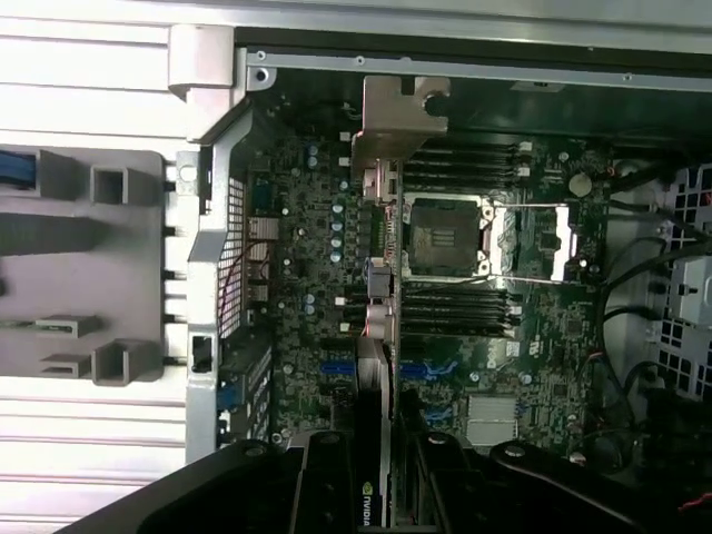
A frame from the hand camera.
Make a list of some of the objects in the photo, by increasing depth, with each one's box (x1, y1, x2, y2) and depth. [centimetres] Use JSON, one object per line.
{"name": "black cable", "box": [609, 199, 712, 241], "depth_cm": 36.4}
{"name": "black cable", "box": [624, 362, 659, 396], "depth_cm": 37.0}
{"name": "green motherboard", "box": [248, 137, 611, 455], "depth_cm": 37.3}
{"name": "CPU socket", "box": [402, 192, 495, 281], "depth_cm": 37.4}
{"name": "black cable", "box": [611, 158, 690, 194], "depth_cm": 38.1}
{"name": "black cable", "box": [604, 305, 662, 322], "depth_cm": 39.7}

